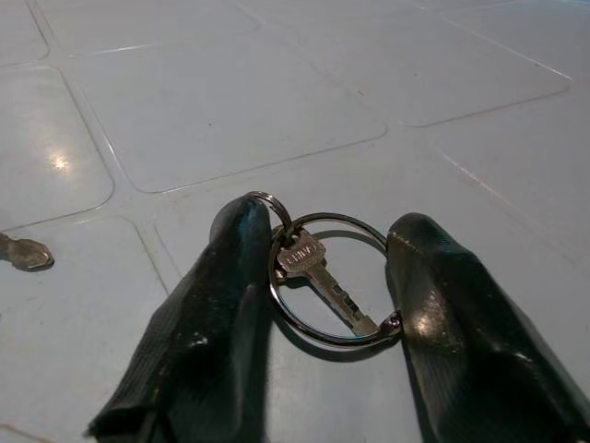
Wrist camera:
the spot at pixel (x=140, y=277) depth estimate ... 10 cm
the spot at pixel (x=440, y=263) depth estimate ... 8 cm
the spot at pixel (x=421, y=81) depth estimate ... 19 cm
the spot at pixel (x=518, y=138) depth estimate ... 16 cm
the spot at pixel (x=180, y=113) depth estimate ... 16 cm
the spot at pixel (x=418, y=398) depth estimate ... 8 cm
depth to the spot at pixel (x=237, y=278) ... 8 cm
true distance the spot at pixel (x=237, y=278) to the spot at pixel (x=440, y=263) ... 4 cm
